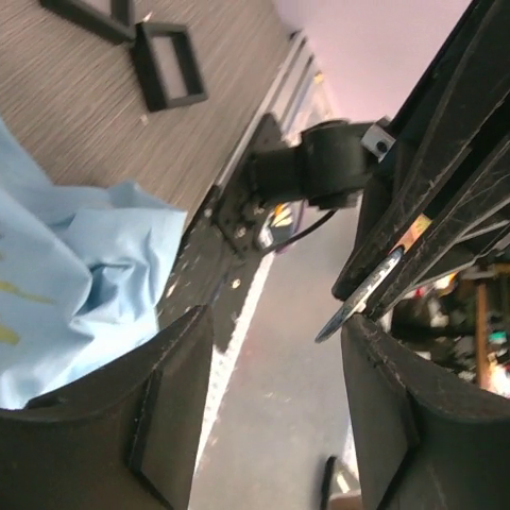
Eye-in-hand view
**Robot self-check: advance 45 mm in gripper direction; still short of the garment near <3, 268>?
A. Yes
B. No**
A. Yes

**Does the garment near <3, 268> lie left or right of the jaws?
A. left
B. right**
A. left

